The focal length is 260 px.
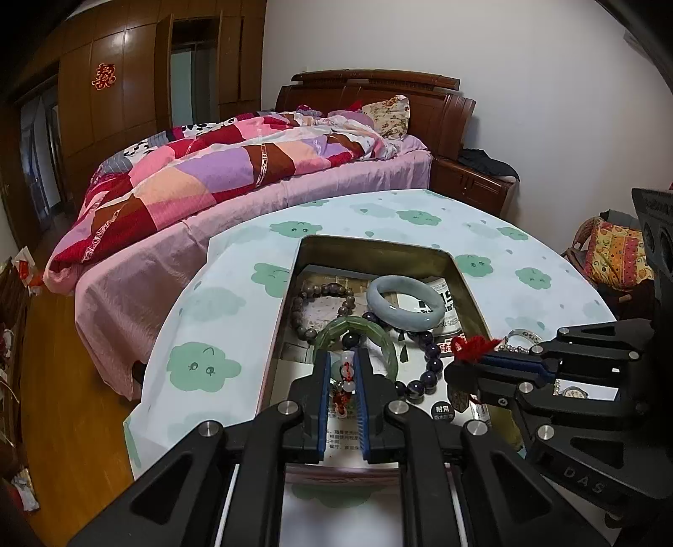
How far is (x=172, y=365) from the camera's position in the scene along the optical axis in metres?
0.16

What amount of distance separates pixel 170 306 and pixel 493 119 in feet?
6.86

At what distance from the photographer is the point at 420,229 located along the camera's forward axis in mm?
351

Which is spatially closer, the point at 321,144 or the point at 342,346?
the point at 342,346

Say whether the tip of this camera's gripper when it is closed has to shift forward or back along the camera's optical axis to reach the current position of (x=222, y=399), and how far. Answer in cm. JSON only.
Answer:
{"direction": "forward", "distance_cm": 1.9}

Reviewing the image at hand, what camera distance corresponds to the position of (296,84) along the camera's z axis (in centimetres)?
204.9

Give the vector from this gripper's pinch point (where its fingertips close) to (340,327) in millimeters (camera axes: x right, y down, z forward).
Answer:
(1, -8, 56)

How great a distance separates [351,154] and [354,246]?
1062 millimetres

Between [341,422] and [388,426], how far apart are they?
0.288ft

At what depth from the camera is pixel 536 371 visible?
94mm

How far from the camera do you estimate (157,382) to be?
0.511 ft

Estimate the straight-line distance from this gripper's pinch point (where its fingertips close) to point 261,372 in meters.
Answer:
0.07

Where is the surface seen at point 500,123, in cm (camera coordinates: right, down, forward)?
(111.3, -114.9, 124.8)

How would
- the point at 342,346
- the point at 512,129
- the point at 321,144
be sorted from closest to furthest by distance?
the point at 342,346, the point at 321,144, the point at 512,129

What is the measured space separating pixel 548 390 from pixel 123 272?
0.79 metres

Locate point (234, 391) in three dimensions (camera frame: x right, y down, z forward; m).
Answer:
(-0.071, 0.069, 0.156)

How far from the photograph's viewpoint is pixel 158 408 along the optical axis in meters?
0.14

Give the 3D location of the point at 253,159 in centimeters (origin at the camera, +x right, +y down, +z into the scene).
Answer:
(-29.9, -45.5, 78.5)

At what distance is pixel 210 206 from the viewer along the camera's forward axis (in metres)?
0.69

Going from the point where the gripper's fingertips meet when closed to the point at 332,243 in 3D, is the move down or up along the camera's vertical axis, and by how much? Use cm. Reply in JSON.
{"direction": "up", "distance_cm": 7.9}

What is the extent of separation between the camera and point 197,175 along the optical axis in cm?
65.5

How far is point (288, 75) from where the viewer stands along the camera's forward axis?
86.41 inches

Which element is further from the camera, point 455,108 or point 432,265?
point 455,108

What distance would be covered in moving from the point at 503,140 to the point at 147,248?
6.701 feet

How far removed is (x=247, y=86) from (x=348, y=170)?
107.96 inches

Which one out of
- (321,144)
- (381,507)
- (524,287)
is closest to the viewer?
(381,507)

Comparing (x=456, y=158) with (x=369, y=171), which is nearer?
(x=369, y=171)
